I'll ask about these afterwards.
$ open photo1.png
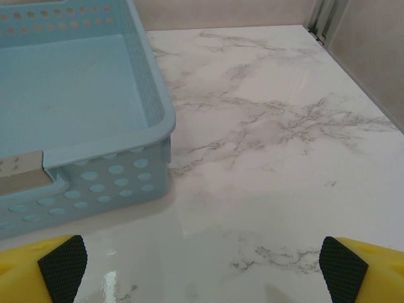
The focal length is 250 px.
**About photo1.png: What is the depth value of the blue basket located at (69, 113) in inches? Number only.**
9.6

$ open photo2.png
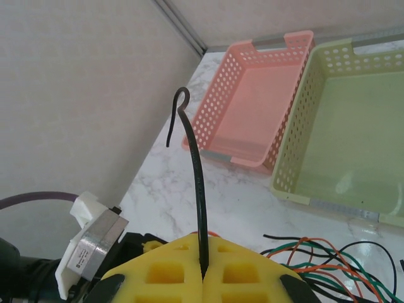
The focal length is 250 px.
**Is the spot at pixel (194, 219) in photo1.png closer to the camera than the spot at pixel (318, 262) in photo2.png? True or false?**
true

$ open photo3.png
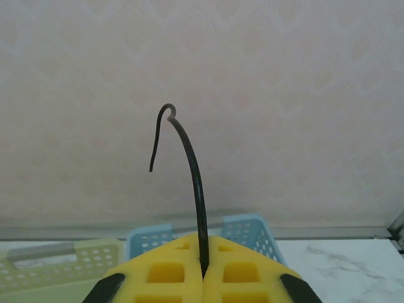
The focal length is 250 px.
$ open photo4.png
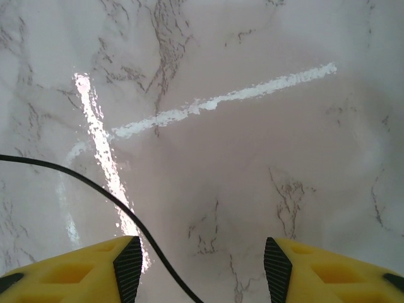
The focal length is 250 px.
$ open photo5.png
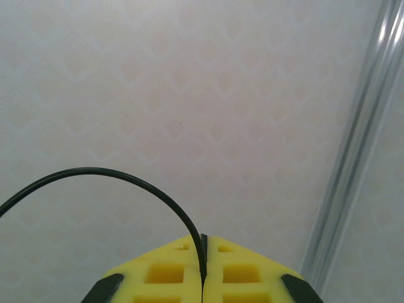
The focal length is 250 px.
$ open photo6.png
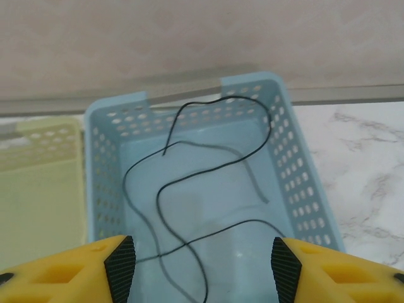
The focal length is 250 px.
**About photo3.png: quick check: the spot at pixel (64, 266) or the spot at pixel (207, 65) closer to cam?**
spot at pixel (207, 65)

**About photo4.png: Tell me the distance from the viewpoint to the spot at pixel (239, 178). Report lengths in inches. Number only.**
4.5

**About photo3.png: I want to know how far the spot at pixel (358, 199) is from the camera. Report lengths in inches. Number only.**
18.1

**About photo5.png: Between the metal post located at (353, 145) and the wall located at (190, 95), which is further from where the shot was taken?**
metal post

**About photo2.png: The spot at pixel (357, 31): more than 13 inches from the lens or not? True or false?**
true

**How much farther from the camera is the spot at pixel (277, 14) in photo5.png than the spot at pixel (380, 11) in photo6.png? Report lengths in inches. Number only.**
3.1

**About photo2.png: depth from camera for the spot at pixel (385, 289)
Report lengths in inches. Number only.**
12.3

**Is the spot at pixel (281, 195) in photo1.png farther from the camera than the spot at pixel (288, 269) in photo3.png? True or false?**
true

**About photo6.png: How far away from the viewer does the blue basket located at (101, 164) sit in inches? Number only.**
10.1

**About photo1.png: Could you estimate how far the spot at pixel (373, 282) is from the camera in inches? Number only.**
2.6

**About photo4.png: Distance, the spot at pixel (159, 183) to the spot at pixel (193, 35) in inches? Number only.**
2.7

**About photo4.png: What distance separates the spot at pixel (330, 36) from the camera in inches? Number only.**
4.1

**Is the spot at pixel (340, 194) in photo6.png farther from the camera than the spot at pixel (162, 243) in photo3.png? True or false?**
false

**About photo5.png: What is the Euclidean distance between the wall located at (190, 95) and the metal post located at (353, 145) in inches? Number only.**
11.5

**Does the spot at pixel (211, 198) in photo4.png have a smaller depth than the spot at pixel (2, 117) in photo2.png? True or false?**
true

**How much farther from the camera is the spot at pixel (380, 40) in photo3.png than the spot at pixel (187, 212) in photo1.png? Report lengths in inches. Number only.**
3.7

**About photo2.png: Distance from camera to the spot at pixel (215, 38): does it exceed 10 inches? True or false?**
true

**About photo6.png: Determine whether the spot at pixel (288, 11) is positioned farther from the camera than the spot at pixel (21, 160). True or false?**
false

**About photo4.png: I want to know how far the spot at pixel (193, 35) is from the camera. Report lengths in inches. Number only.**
4.3

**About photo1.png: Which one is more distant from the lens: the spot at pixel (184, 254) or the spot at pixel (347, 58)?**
spot at pixel (347, 58)

